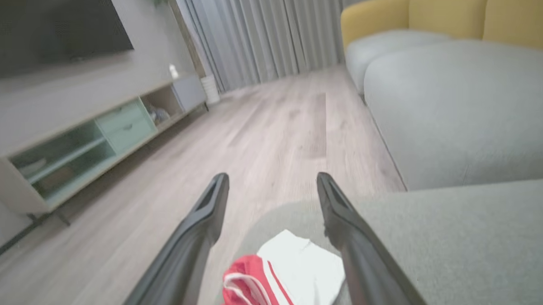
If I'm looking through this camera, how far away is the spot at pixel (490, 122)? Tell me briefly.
The spot at pixel (490, 122) sits about 43 cm away.
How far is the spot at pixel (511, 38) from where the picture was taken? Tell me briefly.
Its depth is about 94 cm.
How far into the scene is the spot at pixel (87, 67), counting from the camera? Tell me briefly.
Around 185 cm.
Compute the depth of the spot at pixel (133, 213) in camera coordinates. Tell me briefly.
The spot at pixel (133, 213) sits about 121 cm away.
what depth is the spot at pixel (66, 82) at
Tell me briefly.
169 cm.
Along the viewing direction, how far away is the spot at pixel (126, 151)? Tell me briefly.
Around 170 cm.
